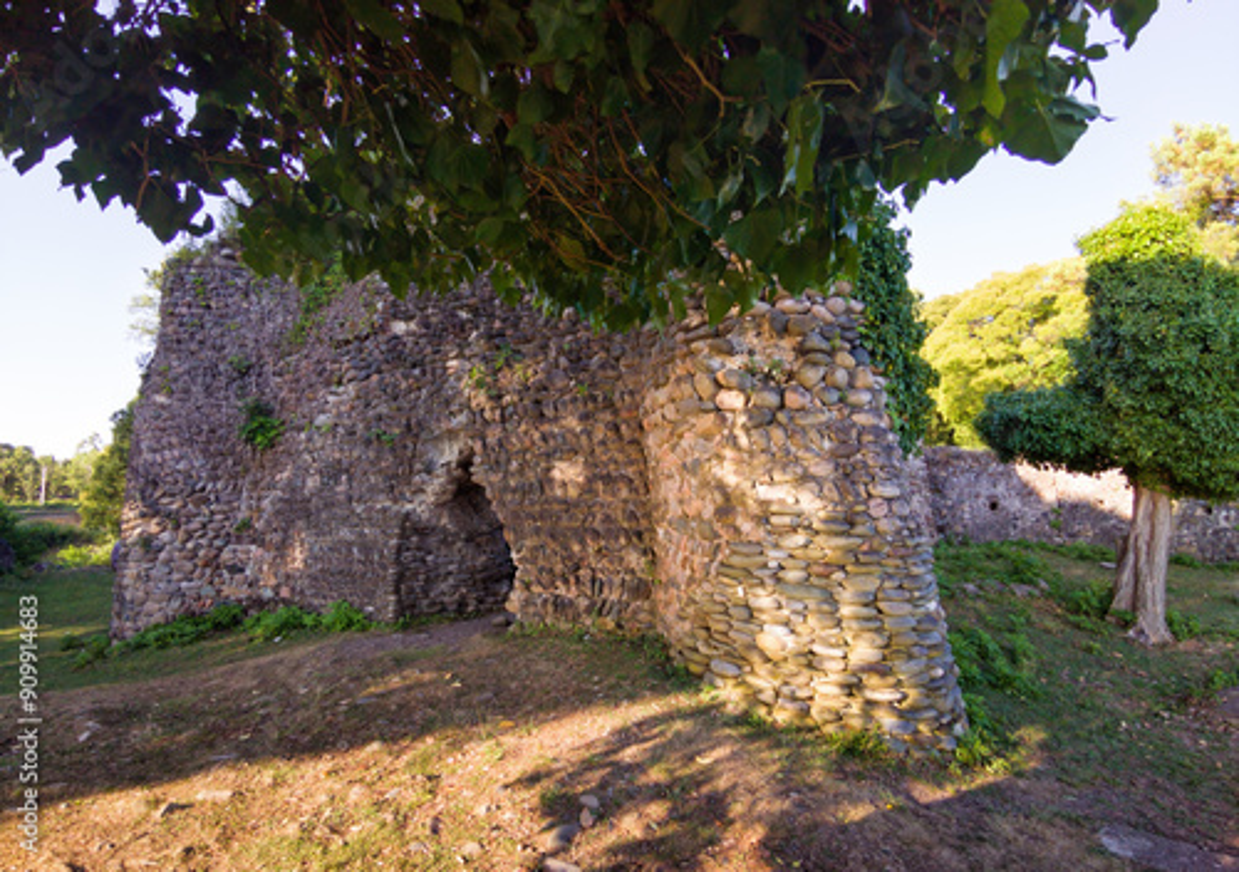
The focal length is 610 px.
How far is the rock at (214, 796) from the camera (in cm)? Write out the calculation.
Edge pixels: (195, 797), (234, 796)
Physical size ≈ 23.4 cm
Apparent size = √((234 − 195)² + (797 − 796)²) = 39 px
Distance from the camera = focal length × physical size / apparent size = 610 × 23.4 / 39 = 366.0 cm
